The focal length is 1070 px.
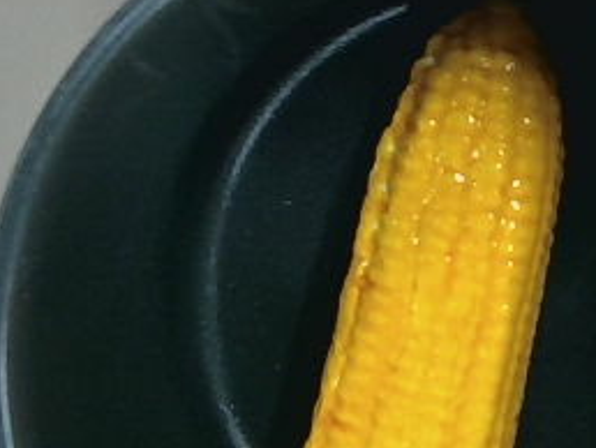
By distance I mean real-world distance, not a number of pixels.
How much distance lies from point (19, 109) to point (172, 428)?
0.096m

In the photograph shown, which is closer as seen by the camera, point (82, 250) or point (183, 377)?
point (82, 250)

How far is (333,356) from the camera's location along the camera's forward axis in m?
0.235

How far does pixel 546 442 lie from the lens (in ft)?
0.835

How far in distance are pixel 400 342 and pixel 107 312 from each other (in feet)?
0.203

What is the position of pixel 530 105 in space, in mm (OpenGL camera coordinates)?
(50, 25, -224)

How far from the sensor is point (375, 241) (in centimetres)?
23.1

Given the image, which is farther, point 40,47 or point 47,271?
point 40,47

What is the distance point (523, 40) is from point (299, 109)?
0.060m

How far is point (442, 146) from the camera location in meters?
0.224

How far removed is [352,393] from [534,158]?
0.208 feet

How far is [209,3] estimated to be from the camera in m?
0.190

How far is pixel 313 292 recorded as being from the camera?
0.264 meters

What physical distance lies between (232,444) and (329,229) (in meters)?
0.058

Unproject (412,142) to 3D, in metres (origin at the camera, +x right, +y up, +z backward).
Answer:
(0.024, 0.018, -0.227)

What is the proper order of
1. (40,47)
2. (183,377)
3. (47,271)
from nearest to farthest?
(47,271) → (183,377) → (40,47)

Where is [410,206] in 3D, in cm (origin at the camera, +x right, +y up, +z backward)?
(2.4, 0.4, -22.6)

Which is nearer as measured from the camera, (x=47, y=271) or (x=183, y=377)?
(x=47, y=271)

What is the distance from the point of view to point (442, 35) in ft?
0.761

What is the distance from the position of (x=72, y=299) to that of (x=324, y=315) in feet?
0.236

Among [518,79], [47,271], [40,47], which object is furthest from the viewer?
[40,47]

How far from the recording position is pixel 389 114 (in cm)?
25.4

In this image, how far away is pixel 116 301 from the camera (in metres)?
0.233
